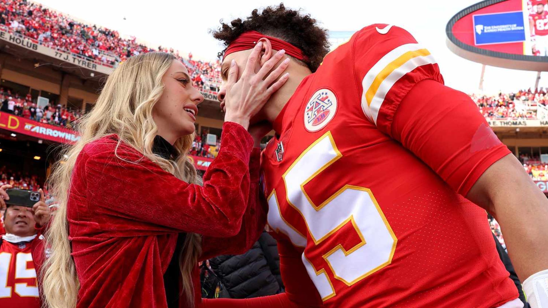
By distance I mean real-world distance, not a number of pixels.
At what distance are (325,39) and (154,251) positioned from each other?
121 centimetres

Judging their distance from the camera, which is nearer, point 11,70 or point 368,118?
point 368,118

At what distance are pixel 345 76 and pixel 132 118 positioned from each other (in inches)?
42.3

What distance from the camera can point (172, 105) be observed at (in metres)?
2.09

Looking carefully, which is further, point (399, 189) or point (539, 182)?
point (539, 182)

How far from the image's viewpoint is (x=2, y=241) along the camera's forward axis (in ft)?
12.9

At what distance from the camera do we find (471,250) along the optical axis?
3.55 ft

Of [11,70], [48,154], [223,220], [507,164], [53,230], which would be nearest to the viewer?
[507,164]

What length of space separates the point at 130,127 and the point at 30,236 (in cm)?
287

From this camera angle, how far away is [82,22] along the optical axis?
26672 millimetres

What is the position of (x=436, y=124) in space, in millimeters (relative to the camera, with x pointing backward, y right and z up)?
(-1024, 386, 71)

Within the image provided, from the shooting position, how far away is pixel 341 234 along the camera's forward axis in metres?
1.27

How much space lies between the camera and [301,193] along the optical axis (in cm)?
137

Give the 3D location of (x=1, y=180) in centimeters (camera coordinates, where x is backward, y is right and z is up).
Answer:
(-1933, -1221, -117)

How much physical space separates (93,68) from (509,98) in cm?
2710

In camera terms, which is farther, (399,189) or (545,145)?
(545,145)

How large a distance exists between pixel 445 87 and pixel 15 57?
24.1m

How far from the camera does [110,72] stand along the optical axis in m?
2.26

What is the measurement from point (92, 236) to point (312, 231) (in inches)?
33.6

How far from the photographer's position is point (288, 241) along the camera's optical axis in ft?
5.69

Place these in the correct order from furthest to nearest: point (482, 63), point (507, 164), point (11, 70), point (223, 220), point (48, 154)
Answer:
1. point (482, 63)
2. point (11, 70)
3. point (48, 154)
4. point (223, 220)
5. point (507, 164)

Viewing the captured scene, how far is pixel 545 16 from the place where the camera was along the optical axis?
2686 cm

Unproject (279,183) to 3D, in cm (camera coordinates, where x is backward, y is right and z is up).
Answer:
(-152, 2, -10)
